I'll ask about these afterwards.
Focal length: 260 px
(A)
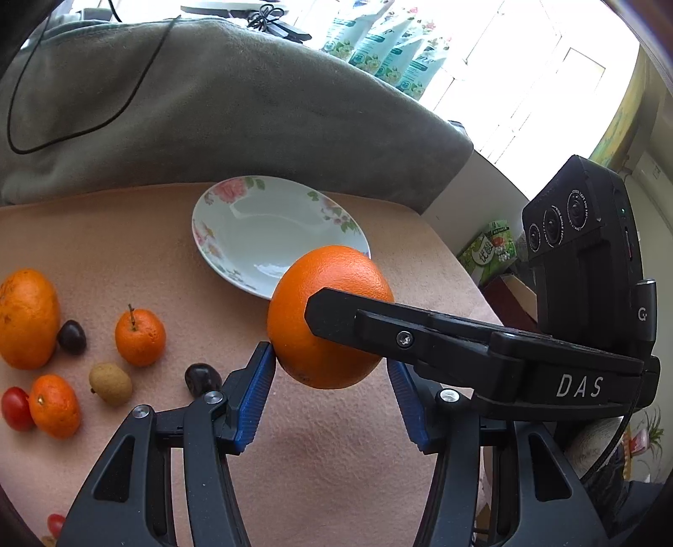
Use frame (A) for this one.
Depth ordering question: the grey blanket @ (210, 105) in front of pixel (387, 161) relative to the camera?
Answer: yep
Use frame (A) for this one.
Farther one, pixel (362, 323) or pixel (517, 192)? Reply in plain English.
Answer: Pixel (517, 192) is the farther one.
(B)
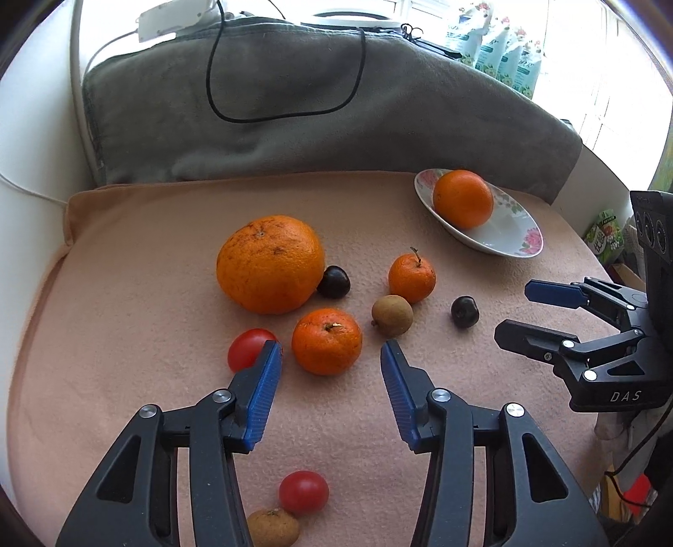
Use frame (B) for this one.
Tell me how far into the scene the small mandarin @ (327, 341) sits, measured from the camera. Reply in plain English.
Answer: It's 5.3 inches away.
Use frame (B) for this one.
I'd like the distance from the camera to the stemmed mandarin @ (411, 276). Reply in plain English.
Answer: Maybe 7.0 inches.
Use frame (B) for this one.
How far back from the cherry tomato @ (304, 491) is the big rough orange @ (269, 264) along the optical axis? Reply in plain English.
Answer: Close to 2.3 inches.
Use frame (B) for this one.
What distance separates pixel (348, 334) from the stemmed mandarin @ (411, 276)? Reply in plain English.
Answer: 2.8 inches or so.
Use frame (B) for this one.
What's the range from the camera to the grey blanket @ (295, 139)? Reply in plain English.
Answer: I'd say 9.8 inches.
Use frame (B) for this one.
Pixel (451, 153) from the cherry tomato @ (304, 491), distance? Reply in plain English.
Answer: 15.3 inches or so.
